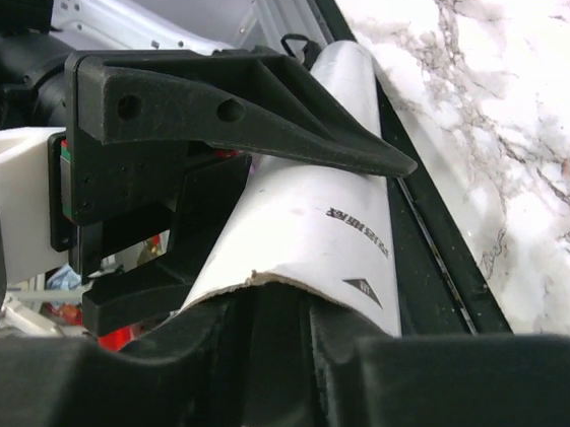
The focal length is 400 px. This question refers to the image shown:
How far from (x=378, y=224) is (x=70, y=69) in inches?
4.16

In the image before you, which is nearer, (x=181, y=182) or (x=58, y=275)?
(x=181, y=182)

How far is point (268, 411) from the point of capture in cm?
12.3

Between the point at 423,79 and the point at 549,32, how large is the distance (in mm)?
109

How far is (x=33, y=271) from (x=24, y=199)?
3.1 cm

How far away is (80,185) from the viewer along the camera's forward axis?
0.132m

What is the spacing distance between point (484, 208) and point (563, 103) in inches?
3.66

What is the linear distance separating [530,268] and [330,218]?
239 mm

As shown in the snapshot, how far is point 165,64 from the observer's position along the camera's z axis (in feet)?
0.422

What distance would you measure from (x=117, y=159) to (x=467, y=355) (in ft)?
0.439

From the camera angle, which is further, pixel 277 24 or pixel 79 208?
pixel 277 24

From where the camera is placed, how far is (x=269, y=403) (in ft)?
0.404

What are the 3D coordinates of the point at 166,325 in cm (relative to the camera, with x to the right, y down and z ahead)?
(-2.6, 2.4, 8.6)

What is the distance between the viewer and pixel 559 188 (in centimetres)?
27.8

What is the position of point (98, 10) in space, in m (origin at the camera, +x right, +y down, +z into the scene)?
(-0.186, -0.202, 0.395)

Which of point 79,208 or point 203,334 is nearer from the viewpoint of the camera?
point 203,334

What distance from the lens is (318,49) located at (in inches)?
19.88

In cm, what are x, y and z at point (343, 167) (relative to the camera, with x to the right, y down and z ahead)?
(2.3, -1.7, 15.3)

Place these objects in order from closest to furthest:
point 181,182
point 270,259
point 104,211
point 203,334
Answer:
point 203,334, point 270,259, point 104,211, point 181,182

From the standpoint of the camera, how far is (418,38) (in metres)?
0.388

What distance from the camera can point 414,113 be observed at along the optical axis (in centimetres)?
38.6

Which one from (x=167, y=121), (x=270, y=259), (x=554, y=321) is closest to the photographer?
(x=270, y=259)

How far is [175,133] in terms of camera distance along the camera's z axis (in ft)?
0.423
